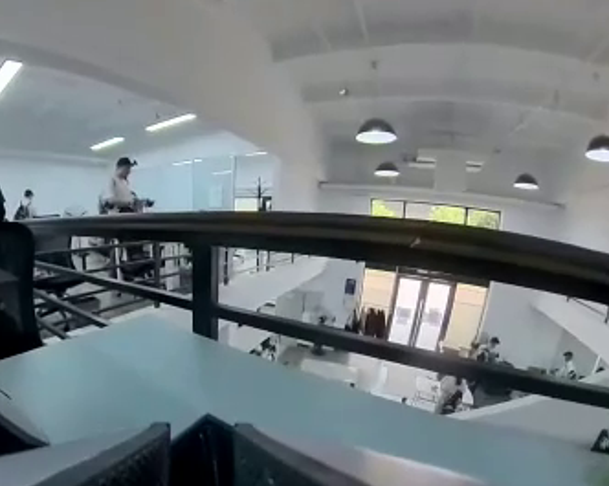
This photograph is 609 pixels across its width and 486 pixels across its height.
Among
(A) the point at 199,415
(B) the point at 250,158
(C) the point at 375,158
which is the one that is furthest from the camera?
(C) the point at 375,158

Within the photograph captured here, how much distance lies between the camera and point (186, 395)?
0.34 m

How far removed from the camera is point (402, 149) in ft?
20.80

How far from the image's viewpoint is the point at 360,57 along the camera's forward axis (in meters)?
4.19

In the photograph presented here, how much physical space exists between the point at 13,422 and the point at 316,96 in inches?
235.63

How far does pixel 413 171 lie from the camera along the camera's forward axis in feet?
21.29

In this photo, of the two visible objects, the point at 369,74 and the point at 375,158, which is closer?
the point at 369,74

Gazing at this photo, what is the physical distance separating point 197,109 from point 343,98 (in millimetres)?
3311

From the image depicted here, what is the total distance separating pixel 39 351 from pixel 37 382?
0.381 ft

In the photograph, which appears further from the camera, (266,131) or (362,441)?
(266,131)

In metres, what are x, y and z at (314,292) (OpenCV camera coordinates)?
(0.308, 1.363, 7.882)

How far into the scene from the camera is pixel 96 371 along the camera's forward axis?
1.084 feet

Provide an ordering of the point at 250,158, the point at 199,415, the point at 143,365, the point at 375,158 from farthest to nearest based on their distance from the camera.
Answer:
the point at 375,158
the point at 250,158
the point at 143,365
the point at 199,415

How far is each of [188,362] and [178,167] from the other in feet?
17.93

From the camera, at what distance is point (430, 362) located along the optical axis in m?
0.53

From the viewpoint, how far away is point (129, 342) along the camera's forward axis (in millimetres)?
451

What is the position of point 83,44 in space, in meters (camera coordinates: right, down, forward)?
(-1.495, -1.637, 1.470)

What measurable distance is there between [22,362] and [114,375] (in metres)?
0.19

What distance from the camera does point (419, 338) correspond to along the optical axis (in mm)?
7437

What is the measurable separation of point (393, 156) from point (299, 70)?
288.5cm

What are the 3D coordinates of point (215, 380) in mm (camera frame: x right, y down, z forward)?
(-131, 221, 392)

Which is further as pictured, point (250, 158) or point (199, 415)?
point (250, 158)

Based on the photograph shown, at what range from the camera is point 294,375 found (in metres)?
0.46
